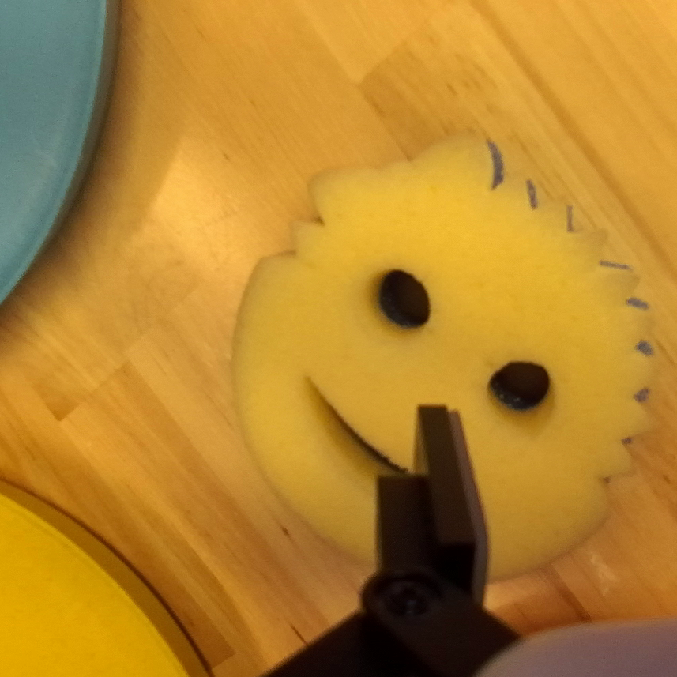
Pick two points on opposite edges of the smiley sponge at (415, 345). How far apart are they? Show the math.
Actual span ~ 10.1 cm
Opposite edges: (294, 244), (605, 505)
Span in pixels = sqrt((605 - 294)**2 + (505 - 244)**2) = 406 px
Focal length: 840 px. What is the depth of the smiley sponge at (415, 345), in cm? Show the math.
Depth = focal length * actual span / span in pixels = 840 * 10.1 / 406 = 20.9 cm
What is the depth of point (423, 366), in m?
0.213
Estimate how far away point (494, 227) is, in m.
0.196
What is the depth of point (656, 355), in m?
0.217
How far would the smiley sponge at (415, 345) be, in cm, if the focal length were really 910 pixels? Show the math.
Depth = focal length * actual span / span in pixels = 910 * 10.1 / 406 = 22.6 cm
